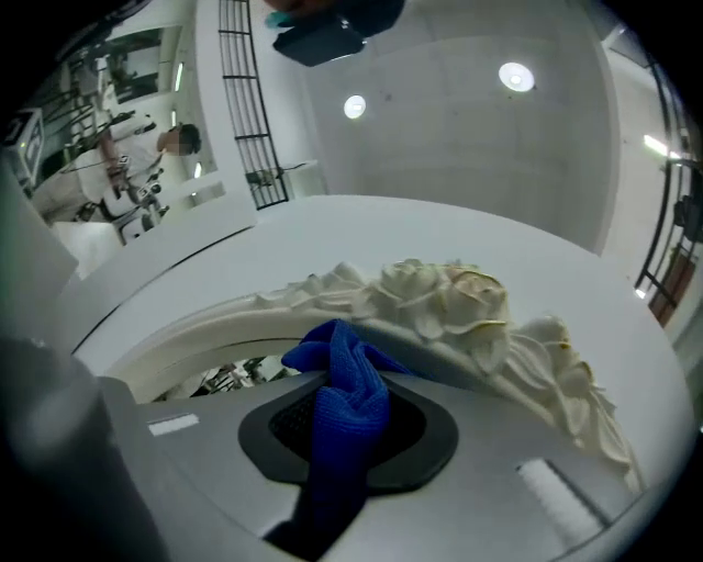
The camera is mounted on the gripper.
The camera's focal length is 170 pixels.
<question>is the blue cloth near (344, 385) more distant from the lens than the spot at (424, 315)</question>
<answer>No</answer>
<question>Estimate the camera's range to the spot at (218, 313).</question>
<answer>Roughly 6.0 in</answer>
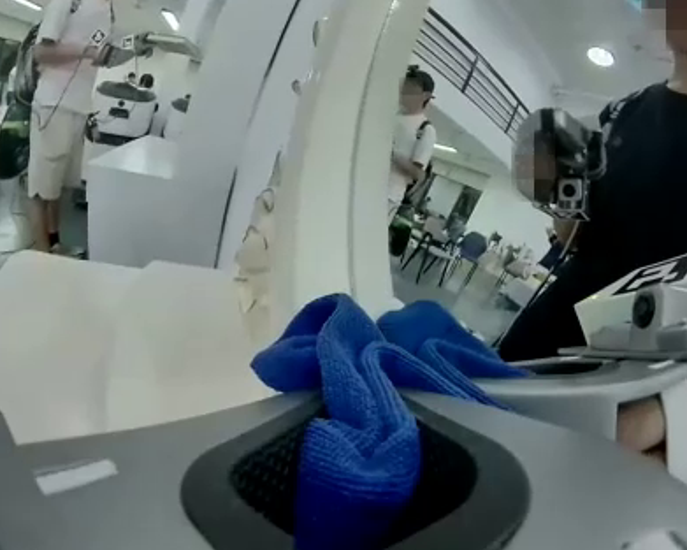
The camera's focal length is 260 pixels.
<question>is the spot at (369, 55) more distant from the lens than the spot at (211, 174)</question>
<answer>No</answer>
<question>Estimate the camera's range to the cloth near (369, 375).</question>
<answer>Roughly 3.5 in</answer>
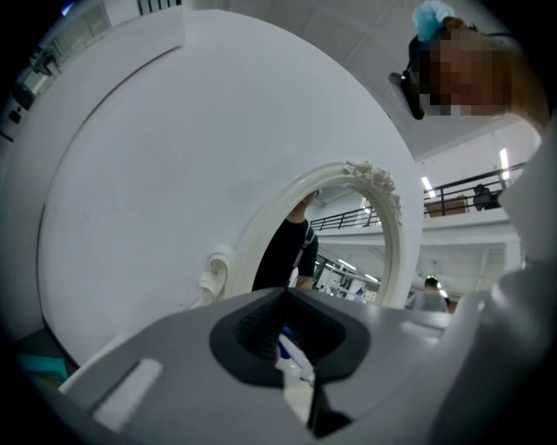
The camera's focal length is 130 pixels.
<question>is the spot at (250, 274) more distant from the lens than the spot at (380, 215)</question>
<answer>No</answer>
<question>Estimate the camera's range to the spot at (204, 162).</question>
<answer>Roughly 9.5 in</answer>
